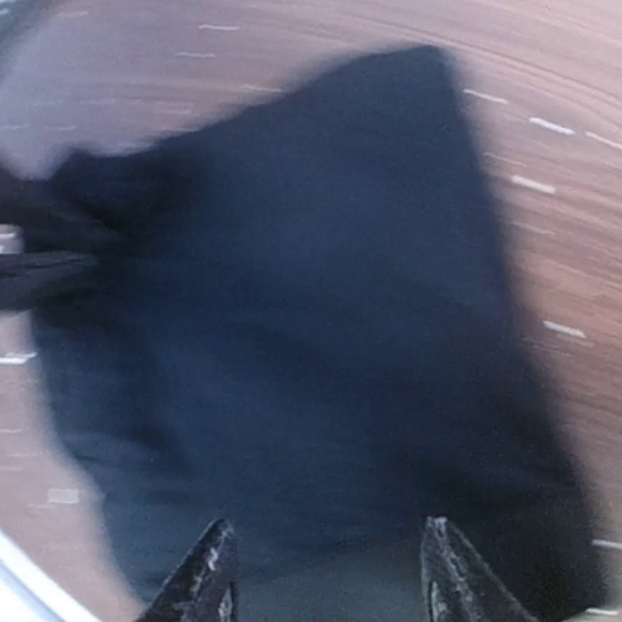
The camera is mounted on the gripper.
Is the black cloth @ (294, 361) sitting within 0.03 m of the gripper's centerline?
[1] Yes [2] No
1

Is moving the gripper left a move toward the grey garment @ (366, 591)?
[1] Yes [2] No
2

Picture-wise, does getting the black cloth @ (294, 361) to the grey garment @ (366, 591) require moving it down or up?
[1] down [2] up
1

